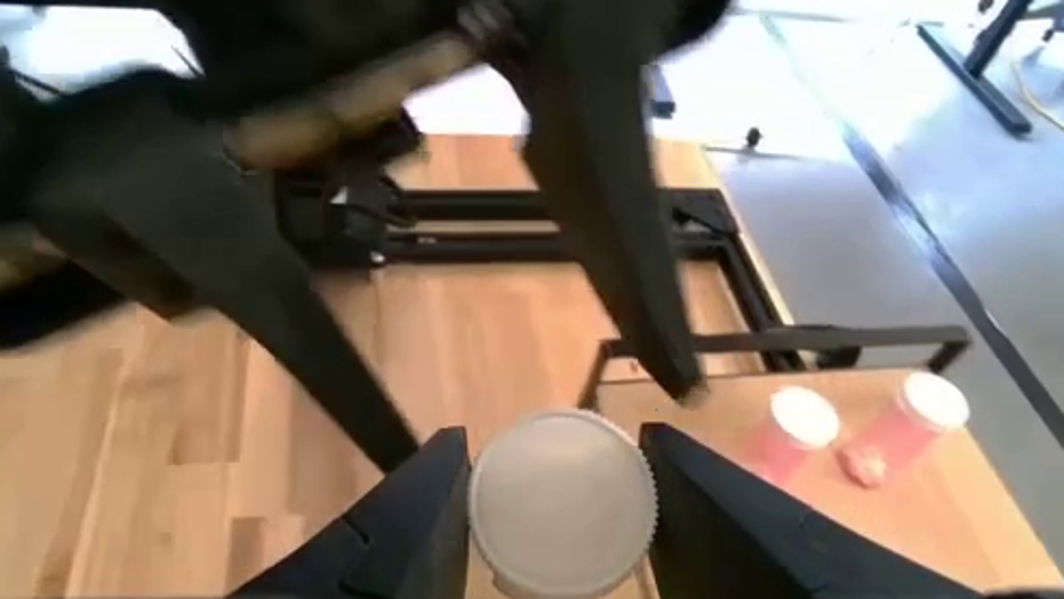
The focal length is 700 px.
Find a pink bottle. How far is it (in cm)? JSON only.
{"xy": [887, 448], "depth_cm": 32.1}
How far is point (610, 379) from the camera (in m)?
0.375
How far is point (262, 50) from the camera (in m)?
0.117
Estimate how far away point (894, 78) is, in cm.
264.0
